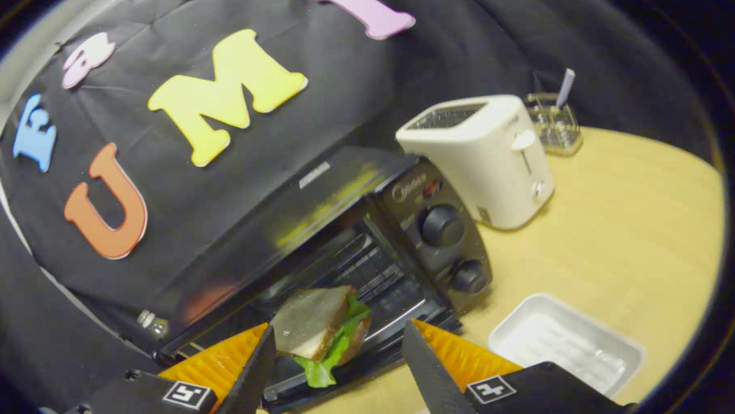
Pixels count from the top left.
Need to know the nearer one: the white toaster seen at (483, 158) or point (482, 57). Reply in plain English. Of the white toaster seen at (483, 158) and point (482, 57), the lower depth value goes to the white toaster seen at (483, 158).
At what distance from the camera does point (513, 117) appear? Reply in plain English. Point (513, 117) sits 0.265 metres from the camera.
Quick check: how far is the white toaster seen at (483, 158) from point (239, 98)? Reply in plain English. The direct distance between the white toaster seen at (483, 158) and point (239, 98) works out to 0.553 metres.
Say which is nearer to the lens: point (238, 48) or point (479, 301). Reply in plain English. Out of point (238, 48) and point (479, 301), closest to the camera is point (479, 301).
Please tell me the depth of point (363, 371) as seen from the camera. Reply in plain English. The z-distance from the camera to point (363, 371) is 0.226 metres.
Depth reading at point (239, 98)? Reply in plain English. Point (239, 98) has a depth from the camera of 0.529 metres.
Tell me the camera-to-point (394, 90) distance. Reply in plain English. Point (394, 90) sits 0.596 metres from the camera.
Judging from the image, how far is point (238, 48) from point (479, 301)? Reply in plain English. The vector from point (238, 48) to point (479, 301) has a length of 0.770 metres.
